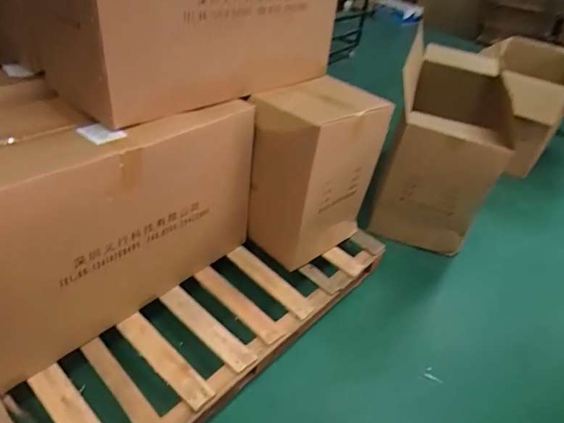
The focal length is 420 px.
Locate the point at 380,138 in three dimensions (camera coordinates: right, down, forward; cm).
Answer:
(30.5, -22.7, 131.3)

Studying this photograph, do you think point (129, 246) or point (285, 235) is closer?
point (129, 246)

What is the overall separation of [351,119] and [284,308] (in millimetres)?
594

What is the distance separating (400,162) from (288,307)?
2.092ft

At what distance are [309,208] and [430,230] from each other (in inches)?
21.44

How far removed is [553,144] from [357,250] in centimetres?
167.2

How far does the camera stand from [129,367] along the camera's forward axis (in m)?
1.09

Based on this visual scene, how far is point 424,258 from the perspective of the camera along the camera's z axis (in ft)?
5.31

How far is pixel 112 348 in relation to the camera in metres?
1.12

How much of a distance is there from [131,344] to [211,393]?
262 millimetres

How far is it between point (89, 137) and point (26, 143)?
0.436ft

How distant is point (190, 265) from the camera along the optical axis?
1284 millimetres

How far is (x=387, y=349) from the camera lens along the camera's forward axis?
141.7cm

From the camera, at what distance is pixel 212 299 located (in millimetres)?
1279

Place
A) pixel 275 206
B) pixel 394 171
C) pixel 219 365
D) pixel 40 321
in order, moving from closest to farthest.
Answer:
pixel 40 321 → pixel 219 365 → pixel 275 206 → pixel 394 171

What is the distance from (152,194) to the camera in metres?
1.03

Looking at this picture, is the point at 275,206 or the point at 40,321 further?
the point at 275,206

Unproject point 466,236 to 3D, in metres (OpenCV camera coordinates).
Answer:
(0.722, 0.098, 1.655)

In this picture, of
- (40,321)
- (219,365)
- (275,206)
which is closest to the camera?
(40,321)

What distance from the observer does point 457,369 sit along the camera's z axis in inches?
55.39

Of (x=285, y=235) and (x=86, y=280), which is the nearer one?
(x=86, y=280)

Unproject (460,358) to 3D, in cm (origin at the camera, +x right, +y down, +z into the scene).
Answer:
(60.1, 49.6, 142.9)

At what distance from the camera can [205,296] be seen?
1284 mm
